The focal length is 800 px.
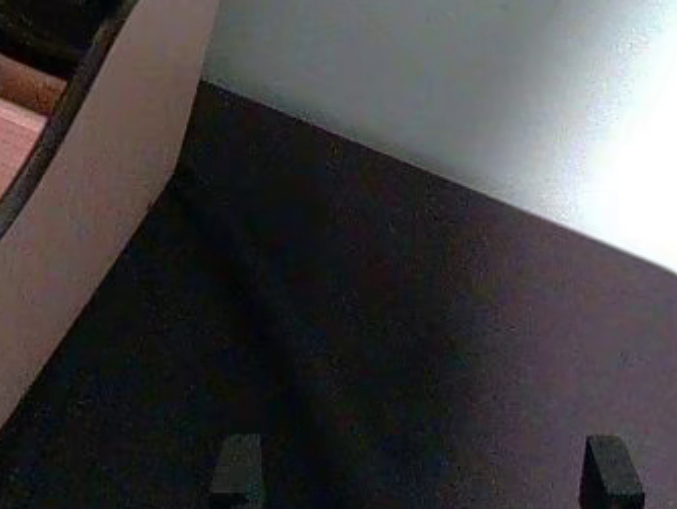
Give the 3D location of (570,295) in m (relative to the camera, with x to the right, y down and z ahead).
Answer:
(0.116, 0.020, 0.395)

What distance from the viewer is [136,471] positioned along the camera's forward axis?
0.263 metres

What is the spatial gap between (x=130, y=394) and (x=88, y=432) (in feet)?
0.065

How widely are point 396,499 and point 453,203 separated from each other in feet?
0.563

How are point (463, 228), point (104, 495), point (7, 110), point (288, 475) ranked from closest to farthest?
point (7, 110)
point (104, 495)
point (288, 475)
point (463, 228)

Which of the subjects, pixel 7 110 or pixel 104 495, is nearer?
pixel 7 110

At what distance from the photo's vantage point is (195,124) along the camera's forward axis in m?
0.385

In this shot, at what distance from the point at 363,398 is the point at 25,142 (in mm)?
162

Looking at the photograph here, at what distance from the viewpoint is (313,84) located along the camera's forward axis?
0.422 meters

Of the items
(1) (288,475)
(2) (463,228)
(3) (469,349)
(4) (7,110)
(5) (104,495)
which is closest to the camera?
(4) (7,110)

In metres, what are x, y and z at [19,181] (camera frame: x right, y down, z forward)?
(-0.074, -0.017, 0.189)

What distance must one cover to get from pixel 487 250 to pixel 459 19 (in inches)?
4.52

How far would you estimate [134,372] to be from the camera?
0.286m

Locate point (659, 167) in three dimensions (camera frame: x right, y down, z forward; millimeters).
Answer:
(173, -47, 417)

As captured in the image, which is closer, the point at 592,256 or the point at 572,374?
the point at 572,374

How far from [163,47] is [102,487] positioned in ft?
0.452

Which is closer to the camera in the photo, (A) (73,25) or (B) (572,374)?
(A) (73,25)

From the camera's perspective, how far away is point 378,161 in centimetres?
41.4

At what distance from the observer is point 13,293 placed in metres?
0.211

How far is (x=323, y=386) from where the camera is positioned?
0.303 metres

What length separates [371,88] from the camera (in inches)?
16.41

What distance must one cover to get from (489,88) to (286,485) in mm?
228

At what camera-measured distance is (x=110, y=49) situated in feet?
0.662
